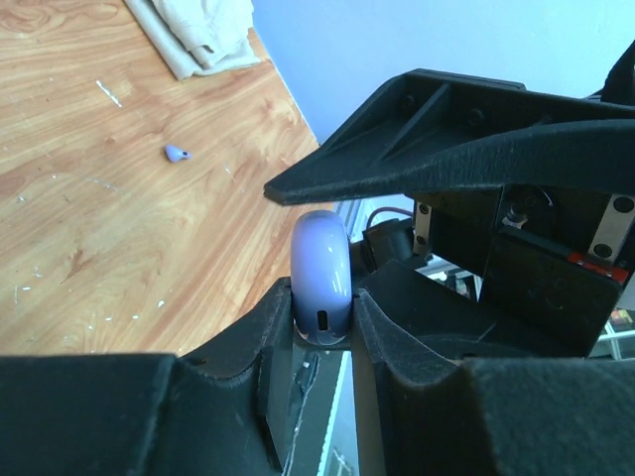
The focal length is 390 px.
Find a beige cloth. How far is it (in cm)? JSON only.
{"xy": [199, 35], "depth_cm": 42.6}
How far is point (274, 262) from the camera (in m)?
0.473
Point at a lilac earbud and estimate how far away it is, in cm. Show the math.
Position in the image: (320, 260)
Edges: (317, 211), (324, 344)
Span in pixels = √((324 - 317)² + (344 - 211)²) = 133 px
True span ≈ 4.4 cm
Distance = focal length × true span / span in pixels = 390 × 4.4 / 133 = 12.9 cm
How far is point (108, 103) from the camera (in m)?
0.329
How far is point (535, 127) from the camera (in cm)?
11.3
